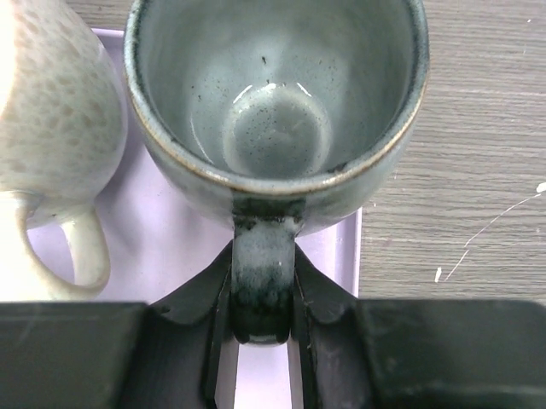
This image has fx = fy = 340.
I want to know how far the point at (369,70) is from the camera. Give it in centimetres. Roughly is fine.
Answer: 11 cm
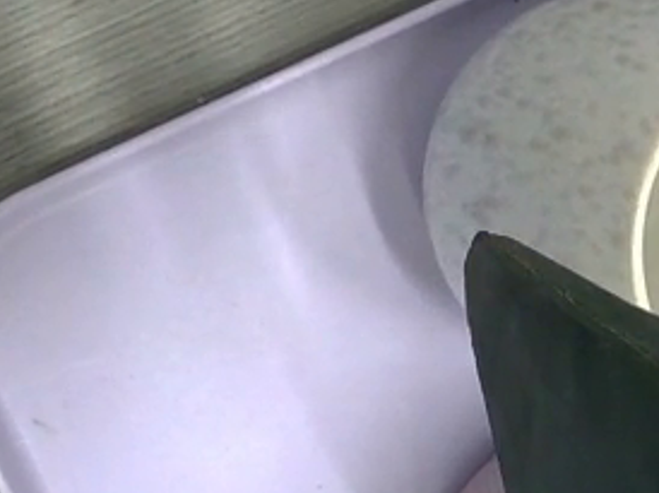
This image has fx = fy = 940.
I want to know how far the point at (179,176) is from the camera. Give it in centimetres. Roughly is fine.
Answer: 23 cm
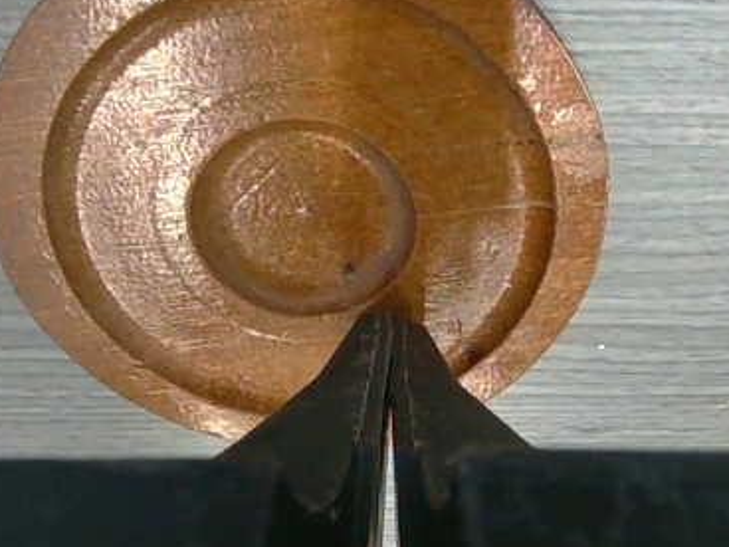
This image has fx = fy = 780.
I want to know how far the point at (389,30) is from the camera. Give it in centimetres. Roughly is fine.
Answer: 12 cm
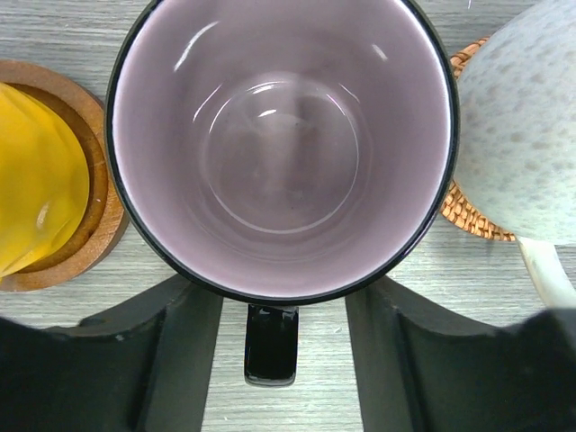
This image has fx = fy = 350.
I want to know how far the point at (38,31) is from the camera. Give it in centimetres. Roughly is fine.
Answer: 17 cm
